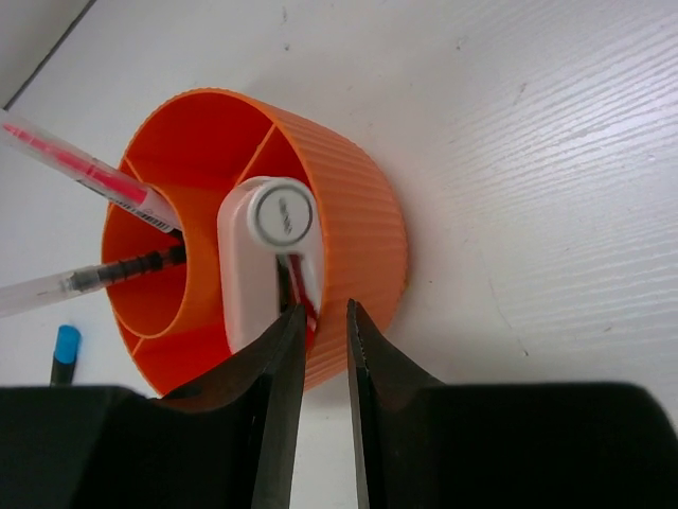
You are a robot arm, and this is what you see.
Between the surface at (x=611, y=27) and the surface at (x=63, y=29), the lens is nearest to the surface at (x=611, y=27).
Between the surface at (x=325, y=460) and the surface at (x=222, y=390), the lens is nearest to the surface at (x=222, y=390).
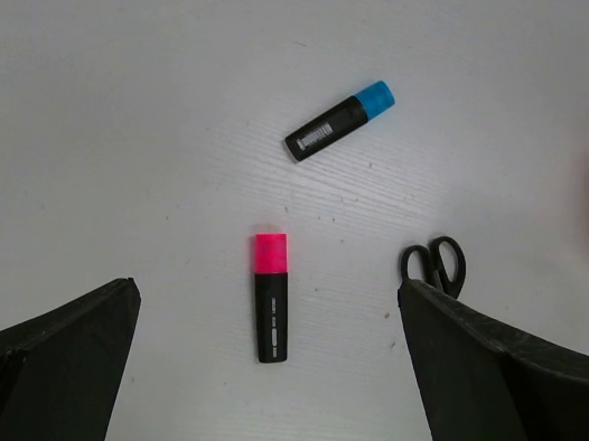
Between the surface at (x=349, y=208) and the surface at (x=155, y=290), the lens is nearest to the surface at (x=155, y=290).
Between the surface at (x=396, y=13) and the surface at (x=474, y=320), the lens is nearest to the surface at (x=474, y=320).
